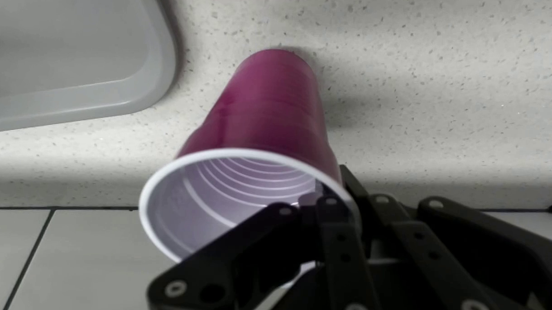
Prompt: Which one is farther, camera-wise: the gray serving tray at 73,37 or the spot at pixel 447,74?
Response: The spot at pixel 447,74

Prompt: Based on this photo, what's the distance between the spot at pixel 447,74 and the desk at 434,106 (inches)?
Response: 1.2 in

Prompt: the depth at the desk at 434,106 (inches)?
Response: 10.8 in

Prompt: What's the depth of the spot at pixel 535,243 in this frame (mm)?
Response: 100 mm

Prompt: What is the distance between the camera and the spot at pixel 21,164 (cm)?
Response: 30.8 cm

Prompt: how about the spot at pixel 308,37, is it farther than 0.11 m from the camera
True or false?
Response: True

